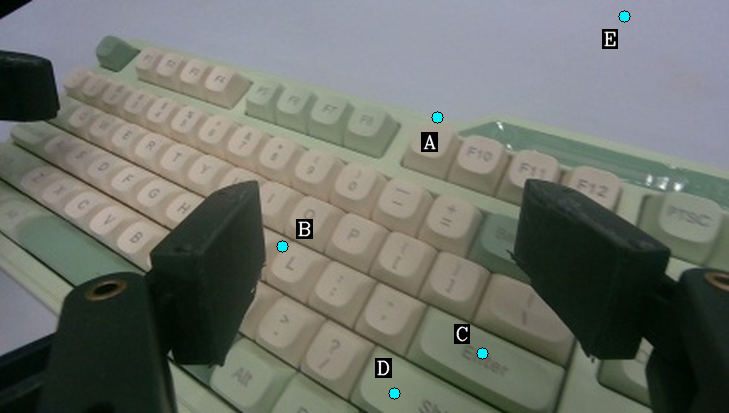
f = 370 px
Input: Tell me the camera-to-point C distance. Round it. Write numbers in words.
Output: eleven centimetres
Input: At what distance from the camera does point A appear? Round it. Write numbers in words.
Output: twenty centimetres
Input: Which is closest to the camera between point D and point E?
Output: point D
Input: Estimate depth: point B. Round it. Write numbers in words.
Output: fourteen centimetres
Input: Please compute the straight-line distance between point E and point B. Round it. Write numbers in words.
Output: twenty-four centimetres
